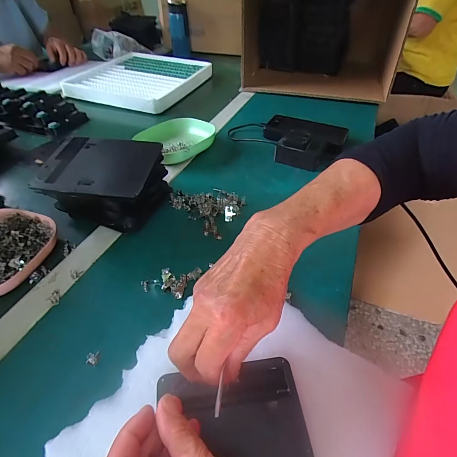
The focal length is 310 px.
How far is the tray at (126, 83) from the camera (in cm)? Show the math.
Opposite edges: (60, 85), (211, 64)
Physical size ≈ 40.4 cm
Apparent size = √((211 - 60)² + (85 - 64)²) = 152 px
Distance = focal length × physical size / apparent size = 310 × 40.4 / 152 = 82.4 cm
